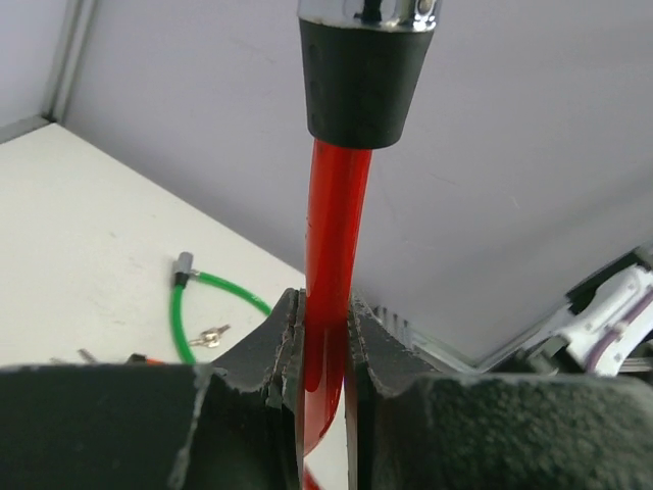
Comparing the surface at x=258, y=267 with the surface at x=165, y=294, the nearer to the camera is the surface at x=165, y=294.
As the crow flies, the surface at x=258, y=267 to the surface at x=106, y=216 is 25.7 cm.
Looking through the camera, the surface at x=106, y=216 is about 59.8 cm away.
The depth at the surface at x=147, y=19 is 61.4 cm.
Out of the surface at x=103, y=60 and the surface at x=137, y=346, closest to the camera is the surface at x=137, y=346.
distance from the surface at x=137, y=346 to the surface at x=569, y=317 is roughly 53.4 cm
From the lens, the surface at x=569, y=317 is about 49.0 cm away.
